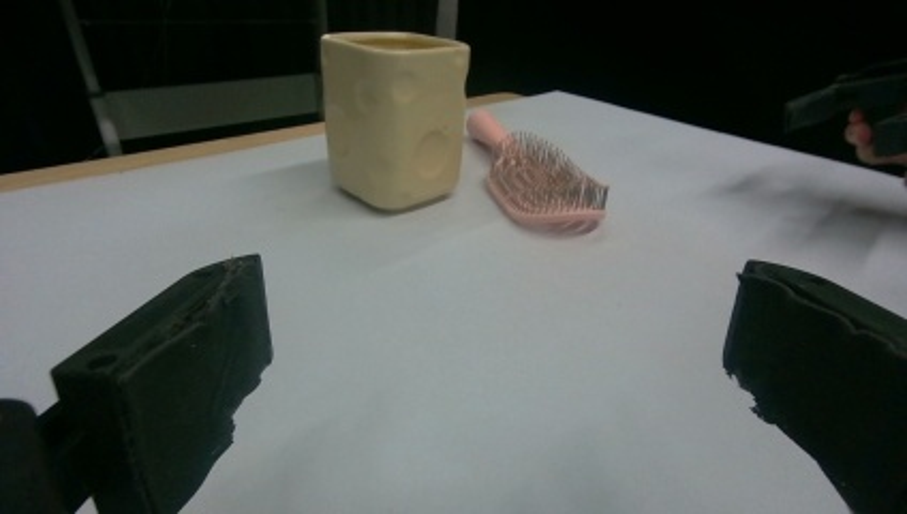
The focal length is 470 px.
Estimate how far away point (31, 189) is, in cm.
33.0
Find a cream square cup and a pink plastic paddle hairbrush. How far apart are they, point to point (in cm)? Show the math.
Cream square cup: pixel (392, 71), depth ≈ 28.0 cm
Pink plastic paddle hairbrush: pixel (552, 198), depth ≈ 35.7 cm
Gap in the image plane ≈ 13.1 cm
Depth gap = 35.7 − 28.0 = 7.7 cm
Distance = √(gap in the image plane² + depth gap²) = √(13.1² + 7.7²) = 15.2 cm
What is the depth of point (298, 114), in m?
1.818
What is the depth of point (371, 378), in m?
0.203
